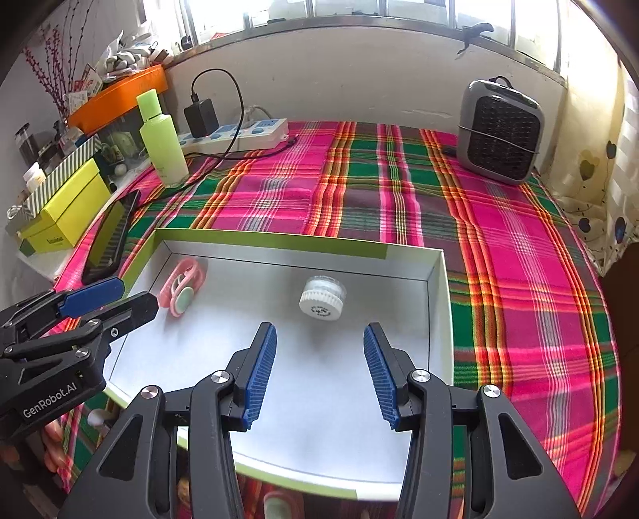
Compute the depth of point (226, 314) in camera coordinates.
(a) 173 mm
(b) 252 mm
(a)

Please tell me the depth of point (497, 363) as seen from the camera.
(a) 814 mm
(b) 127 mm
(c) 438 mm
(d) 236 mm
(b)

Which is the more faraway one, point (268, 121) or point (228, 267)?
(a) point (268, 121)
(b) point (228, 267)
(a)

